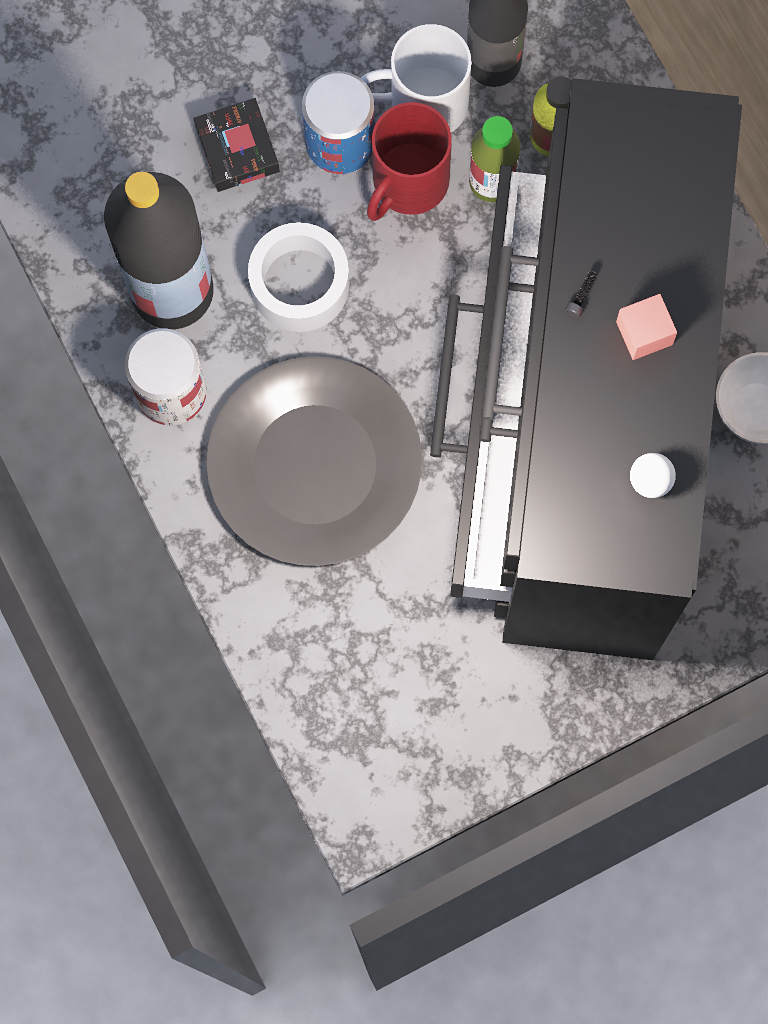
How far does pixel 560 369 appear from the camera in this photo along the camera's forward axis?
2.226m

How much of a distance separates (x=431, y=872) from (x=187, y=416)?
896mm

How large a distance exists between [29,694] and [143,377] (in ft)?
2.939

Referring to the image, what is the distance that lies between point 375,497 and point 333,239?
27.1cm

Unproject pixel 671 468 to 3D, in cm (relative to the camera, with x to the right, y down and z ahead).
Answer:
(25.2, -3.8, 217.2)

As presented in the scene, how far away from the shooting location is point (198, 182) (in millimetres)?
2632

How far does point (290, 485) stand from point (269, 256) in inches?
9.51

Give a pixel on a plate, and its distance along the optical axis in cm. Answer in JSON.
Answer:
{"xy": [314, 461], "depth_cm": 256.0}

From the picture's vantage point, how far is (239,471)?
100.51 inches

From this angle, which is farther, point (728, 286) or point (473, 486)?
point (728, 286)

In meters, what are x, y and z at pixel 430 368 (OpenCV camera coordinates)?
(0.048, -0.149, 2.585)

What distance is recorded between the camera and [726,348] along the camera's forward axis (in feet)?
8.489

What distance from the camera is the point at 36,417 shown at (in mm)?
3336

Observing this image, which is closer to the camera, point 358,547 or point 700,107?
point 700,107

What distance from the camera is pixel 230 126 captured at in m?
2.615

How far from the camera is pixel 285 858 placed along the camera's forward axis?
10.514ft

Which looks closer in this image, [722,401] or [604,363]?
[604,363]

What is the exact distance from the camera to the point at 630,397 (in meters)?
2.220

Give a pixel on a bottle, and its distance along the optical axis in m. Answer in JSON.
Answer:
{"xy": [492, 155], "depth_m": 2.511}
